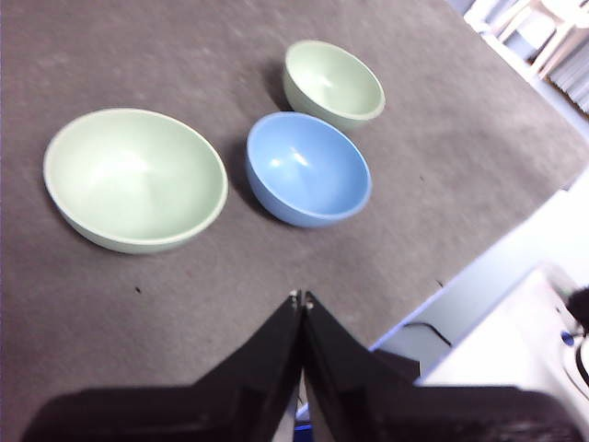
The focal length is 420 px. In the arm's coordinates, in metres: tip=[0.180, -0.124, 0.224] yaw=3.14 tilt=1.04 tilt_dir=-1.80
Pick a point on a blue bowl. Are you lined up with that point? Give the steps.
Blue bowl: at (307, 172)
Where the gripper would land if lowered vertically: (191, 435)
Gap right in the picture ≈ 0.093 m
Gap up in the picture ≈ 0.281 m
Picture right, in the arm's axes = (cos(yaw), sin(yaw)) = (cos(3.14), sin(3.14)) = (-1.000, 0.002)
Picture up, in the arm's axes = (-sin(yaw), cos(yaw)) = (-0.002, -1.000)
Move = gap right × picture right + gap up × picture up = 0.093 × (-1.000, 0.002) + 0.281 × (-0.002, -1.000) = (-0.094, -0.281) m
New position = tip + move = (0.180, -0.124) + (-0.094, -0.281) = (0.086, -0.405) m
Length of the move = √((-0.094)² + (-0.281)²) = 0.296 m
Lined up (within 0.02 m)? 0.296 ≥ 0.02, so no
